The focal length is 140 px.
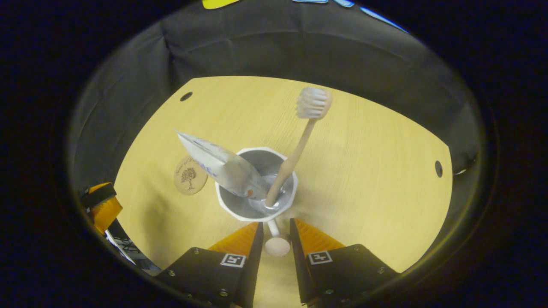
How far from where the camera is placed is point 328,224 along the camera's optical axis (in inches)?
6.53

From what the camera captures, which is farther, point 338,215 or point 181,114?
point 181,114

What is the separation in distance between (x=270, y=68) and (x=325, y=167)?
0.424m

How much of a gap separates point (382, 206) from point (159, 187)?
408mm

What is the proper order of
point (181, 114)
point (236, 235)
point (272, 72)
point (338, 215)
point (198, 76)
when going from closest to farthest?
point (236, 235) → point (338, 215) → point (181, 114) → point (272, 72) → point (198, 76)

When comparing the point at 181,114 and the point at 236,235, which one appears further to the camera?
the point at 181,114

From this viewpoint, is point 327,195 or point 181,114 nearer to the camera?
point 327,195

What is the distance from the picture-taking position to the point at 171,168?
0.237 m

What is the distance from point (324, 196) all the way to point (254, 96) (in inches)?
11.30

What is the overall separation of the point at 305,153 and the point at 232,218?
160mm

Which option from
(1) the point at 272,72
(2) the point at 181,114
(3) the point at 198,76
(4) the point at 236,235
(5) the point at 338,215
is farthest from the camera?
(3) the point at 198,76

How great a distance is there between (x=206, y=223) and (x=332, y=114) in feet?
1.067

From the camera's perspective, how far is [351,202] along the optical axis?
0.570 ft

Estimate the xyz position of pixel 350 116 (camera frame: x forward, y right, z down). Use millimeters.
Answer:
(247, 170, -123)

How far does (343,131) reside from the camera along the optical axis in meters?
0.231

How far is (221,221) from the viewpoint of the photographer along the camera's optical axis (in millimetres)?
186

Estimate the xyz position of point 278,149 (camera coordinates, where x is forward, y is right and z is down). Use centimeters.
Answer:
(22.7, 1.4, -3.4)

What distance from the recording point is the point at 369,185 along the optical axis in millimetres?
179

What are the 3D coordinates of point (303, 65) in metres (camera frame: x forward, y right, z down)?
(0.308, 0.100, -0.346)

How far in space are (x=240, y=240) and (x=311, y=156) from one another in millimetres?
170

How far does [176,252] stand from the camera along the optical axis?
0.164 metres

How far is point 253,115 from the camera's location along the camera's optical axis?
10.47 inches

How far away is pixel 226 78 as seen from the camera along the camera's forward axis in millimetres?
359
